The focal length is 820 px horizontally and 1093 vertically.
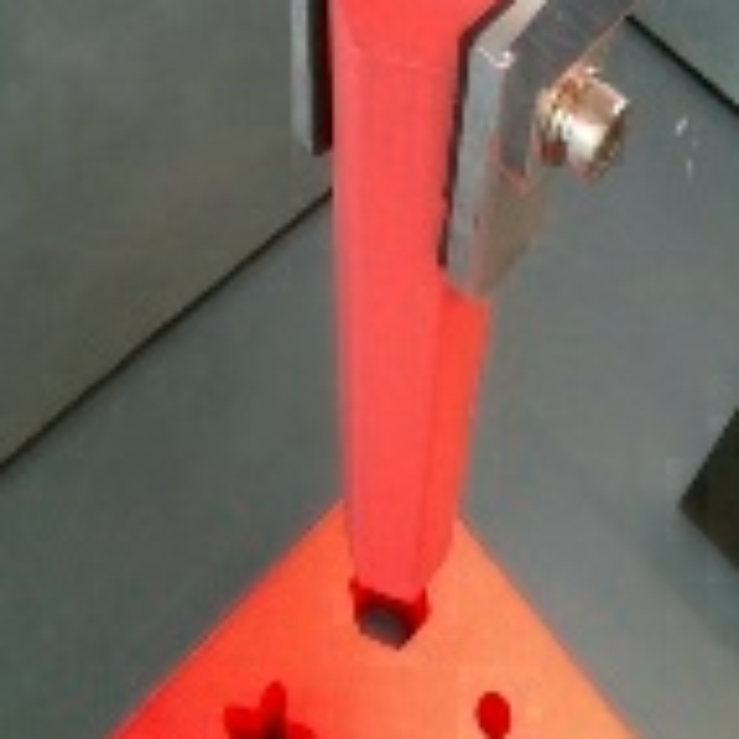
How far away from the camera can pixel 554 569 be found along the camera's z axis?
0.42 m

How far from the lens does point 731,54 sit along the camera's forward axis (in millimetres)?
593

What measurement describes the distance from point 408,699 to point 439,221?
0.24 metres

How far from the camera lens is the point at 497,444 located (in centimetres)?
45.1

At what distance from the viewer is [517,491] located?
44.0 centimetres

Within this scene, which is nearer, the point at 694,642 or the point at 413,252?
the point at 413,252

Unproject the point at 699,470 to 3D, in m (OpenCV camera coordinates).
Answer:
(0.170, 0.039, 0.420)

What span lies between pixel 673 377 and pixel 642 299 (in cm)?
4.4

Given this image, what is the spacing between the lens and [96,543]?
0.41 metres

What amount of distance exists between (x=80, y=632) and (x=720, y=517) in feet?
1.06

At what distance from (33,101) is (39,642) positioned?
0.20 metres

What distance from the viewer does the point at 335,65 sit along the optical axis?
5.38 inches

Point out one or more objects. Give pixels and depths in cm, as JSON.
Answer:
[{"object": "long glossy red hexagon peg", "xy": [403, 241], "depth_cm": 14.2}]

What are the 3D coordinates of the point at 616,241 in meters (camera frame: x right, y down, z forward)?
(0.158, -0.061, 0.521)

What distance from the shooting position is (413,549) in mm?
211

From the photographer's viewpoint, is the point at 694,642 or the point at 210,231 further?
the point at 210,231

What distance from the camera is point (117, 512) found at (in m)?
0.42

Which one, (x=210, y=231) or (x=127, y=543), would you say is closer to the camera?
(x=127, y=543)
